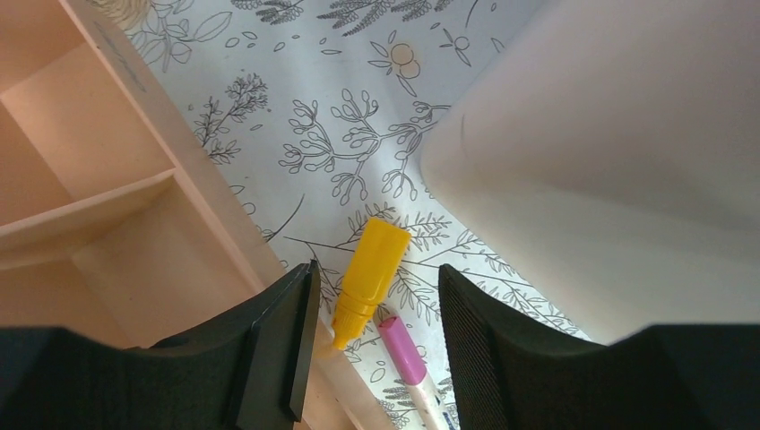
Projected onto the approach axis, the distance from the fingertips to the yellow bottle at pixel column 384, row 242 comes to 2 centimeters.
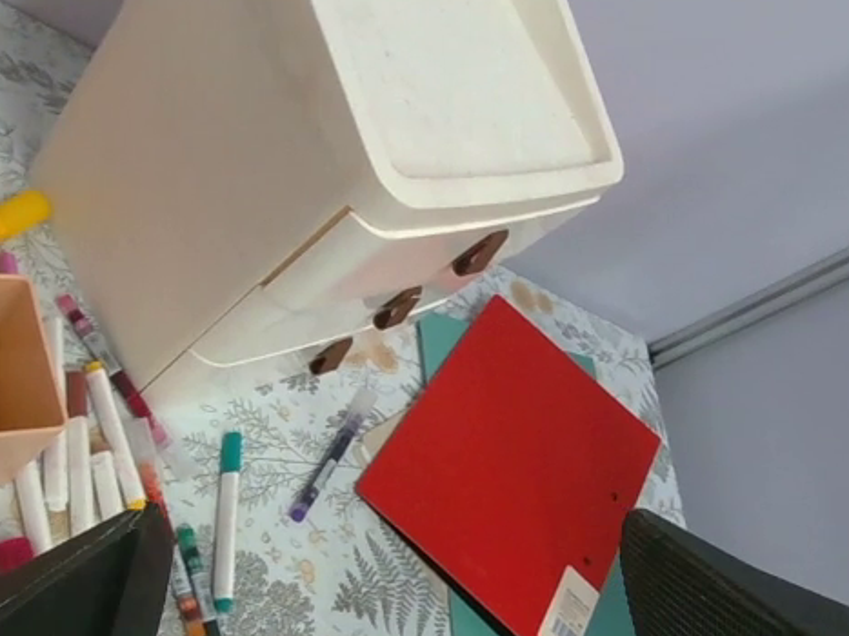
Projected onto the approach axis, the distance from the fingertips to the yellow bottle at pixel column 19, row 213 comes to 33 centimeters.
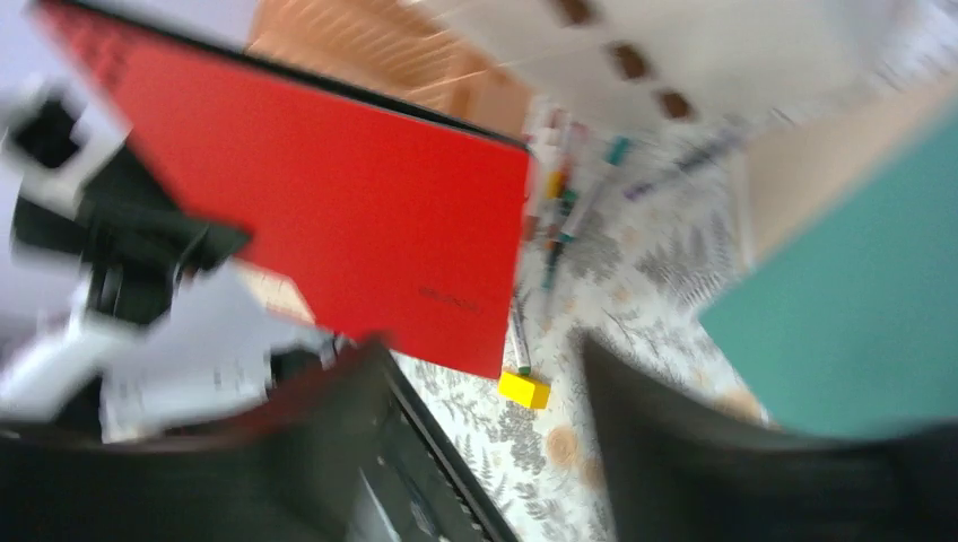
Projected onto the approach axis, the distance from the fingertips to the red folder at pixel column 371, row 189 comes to 10 centimeters.
